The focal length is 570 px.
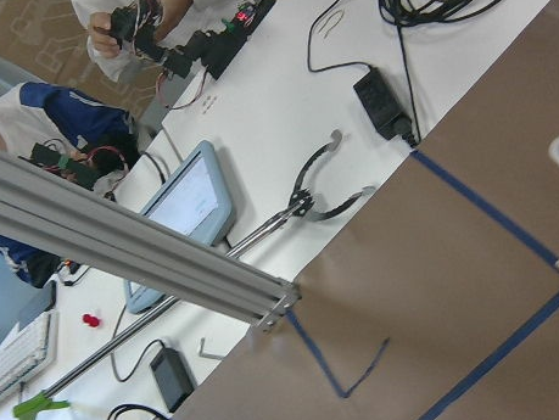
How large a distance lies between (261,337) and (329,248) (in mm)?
141

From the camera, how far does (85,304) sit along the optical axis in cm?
117.8

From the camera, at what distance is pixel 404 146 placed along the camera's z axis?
768mm

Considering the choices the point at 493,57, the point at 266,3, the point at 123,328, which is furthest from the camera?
the point at 266,3

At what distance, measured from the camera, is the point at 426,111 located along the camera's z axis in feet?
2.515

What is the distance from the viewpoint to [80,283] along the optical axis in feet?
4.056

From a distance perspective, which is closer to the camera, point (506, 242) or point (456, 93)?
point (506, 242)

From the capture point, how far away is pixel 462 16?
0.787 metres

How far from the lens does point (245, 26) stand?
1143 millimetres

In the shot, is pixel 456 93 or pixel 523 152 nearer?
pixel 523 152

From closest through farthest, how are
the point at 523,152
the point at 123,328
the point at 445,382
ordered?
1. the point at 445,382
2. the point at 523,152
3. the point at 123,328

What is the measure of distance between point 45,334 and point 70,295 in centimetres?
9.9

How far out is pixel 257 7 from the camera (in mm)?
1133

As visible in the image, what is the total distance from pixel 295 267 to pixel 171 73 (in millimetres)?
543

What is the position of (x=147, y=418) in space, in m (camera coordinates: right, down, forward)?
(-0.205, 0.324, 0.859)

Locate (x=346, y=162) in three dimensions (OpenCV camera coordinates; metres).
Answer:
(0.096, -0.068, 0.829)

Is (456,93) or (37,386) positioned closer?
(456,93)

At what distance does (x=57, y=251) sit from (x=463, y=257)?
385 mm

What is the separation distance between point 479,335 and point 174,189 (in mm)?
677

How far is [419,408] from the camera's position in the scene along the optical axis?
530mm

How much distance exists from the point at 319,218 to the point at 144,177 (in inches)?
21.44

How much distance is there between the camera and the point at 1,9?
2527mm

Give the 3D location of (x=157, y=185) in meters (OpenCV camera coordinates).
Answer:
(-0.252, -0.050, 1.165)
